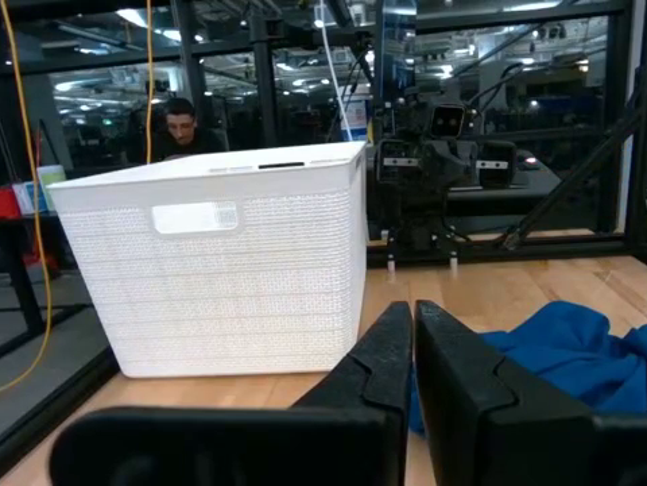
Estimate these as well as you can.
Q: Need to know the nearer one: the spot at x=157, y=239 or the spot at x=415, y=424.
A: the spot at x=415, y=424
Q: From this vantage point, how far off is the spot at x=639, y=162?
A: 64.5 cm
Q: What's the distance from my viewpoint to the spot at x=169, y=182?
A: 40.7 cm
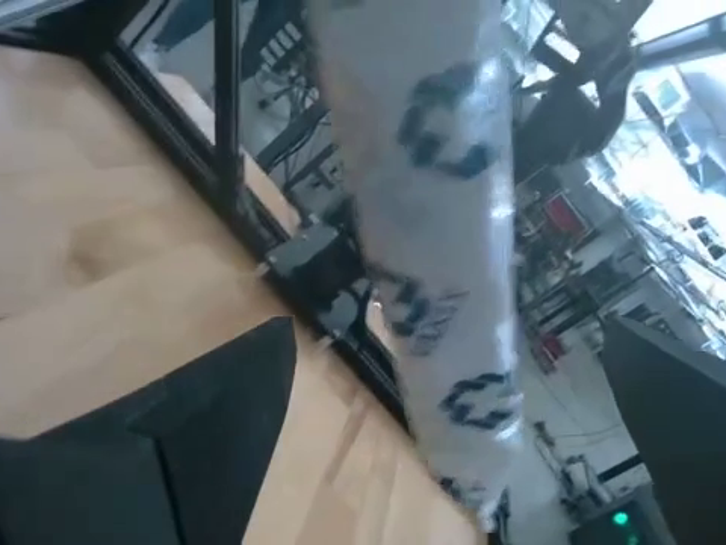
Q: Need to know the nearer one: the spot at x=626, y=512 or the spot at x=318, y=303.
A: the spot at x=318, y=303
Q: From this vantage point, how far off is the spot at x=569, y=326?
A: 460.4 cm
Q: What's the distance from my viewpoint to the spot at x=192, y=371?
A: 8.2 cm
